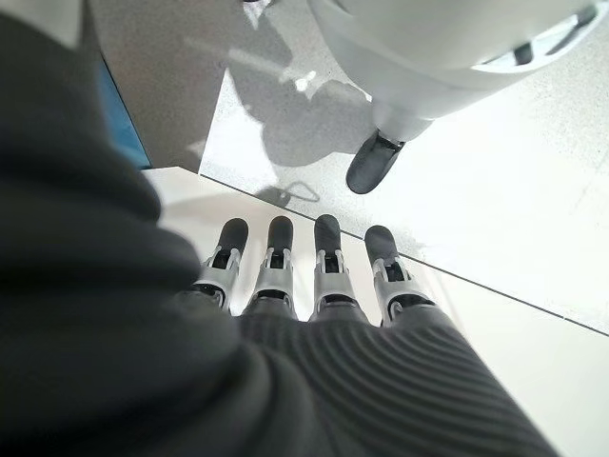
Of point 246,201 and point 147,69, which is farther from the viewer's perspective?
point 147,69

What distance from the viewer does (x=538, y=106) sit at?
47.7 centimetres

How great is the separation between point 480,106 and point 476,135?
5.0 cm

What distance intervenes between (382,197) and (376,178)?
0.043m

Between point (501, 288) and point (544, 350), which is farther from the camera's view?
point (501, 288)

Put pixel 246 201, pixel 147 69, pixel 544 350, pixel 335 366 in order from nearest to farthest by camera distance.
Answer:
pixel 335 366 → pixel 544 350 → pixel 246 201 → pixel 147 69

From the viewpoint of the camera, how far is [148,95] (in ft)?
1.992

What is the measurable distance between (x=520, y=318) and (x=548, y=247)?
0.711 ft

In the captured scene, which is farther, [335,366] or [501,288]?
[501,288]

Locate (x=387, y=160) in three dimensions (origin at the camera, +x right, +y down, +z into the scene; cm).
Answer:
(19.6, -12.6, 51.7)

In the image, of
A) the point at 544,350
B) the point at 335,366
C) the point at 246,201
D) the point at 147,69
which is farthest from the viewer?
the point at 147,69

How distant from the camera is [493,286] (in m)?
0.540

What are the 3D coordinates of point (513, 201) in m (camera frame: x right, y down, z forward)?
(0.421, -0.050, 0.510)

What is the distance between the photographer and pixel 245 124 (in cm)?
57.8

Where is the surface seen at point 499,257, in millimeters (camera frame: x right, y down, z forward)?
(408, 53, 527)

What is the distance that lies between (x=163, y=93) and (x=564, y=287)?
869mm

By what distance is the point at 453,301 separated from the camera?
0.368 meters

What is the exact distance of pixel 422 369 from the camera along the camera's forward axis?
0.194 feet

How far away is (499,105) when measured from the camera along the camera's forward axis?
489mm

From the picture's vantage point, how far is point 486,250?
1.739 feet

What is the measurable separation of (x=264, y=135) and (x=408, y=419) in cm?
57.2

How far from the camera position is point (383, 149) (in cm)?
50.7

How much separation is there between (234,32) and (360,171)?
35.9 centimetres
